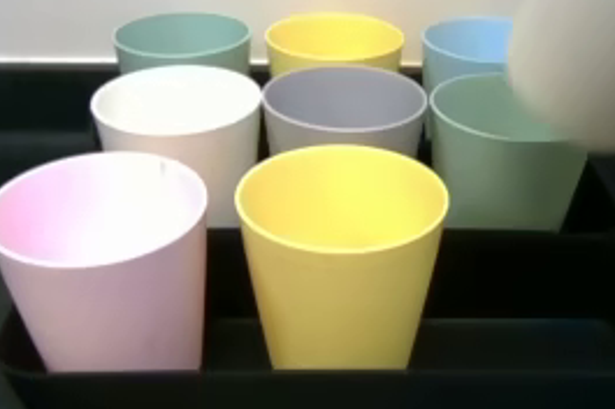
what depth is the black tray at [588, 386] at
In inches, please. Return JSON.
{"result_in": 10.9}

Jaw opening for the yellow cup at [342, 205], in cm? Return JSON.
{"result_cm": 6.7}

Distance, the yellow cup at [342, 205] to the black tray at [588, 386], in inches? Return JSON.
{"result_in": 4.7}

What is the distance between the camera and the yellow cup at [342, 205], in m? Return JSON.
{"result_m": 0.311}

